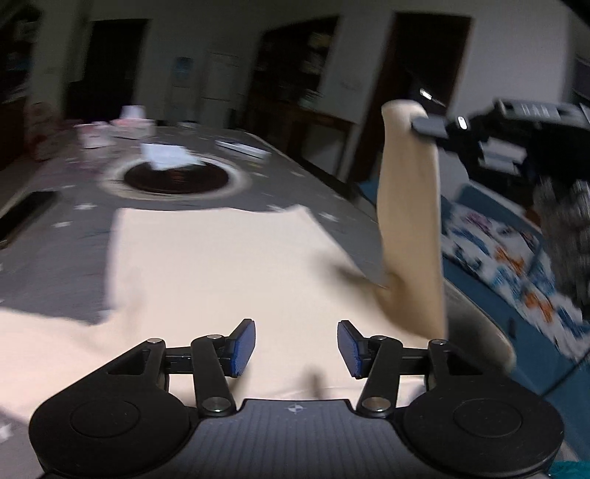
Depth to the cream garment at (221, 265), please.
280 millimetres.
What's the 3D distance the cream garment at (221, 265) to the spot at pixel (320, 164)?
2885 millimetres.
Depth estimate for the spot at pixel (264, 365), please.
195 millimetres.
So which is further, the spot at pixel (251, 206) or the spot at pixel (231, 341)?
The spot at pixel (251, 206).
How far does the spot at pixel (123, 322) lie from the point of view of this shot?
184 millimetres.
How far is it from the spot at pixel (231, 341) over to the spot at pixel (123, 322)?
140 millimetres.
